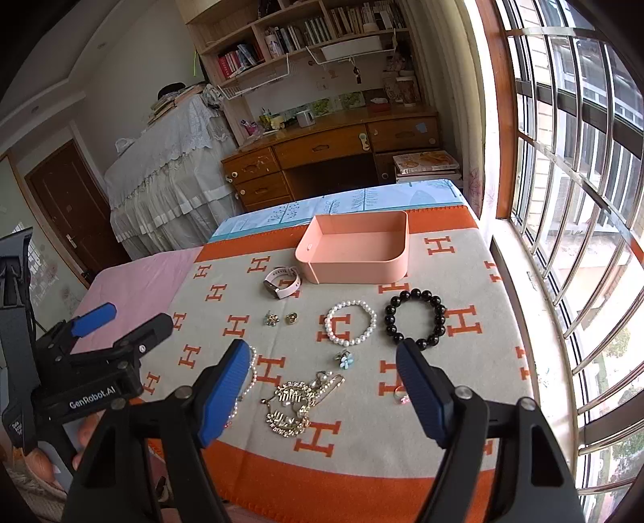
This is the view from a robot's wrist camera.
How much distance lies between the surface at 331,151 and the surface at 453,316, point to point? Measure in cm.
Just about 107.1 centimetres.
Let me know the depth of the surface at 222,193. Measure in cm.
Looks like 140.1 centimetres.
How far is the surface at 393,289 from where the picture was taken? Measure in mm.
I'd say 352 millimetres.
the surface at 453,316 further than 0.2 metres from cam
Yes.
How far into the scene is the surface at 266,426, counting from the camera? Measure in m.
Maybe 0.259 metres.
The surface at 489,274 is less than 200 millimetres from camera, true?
No.
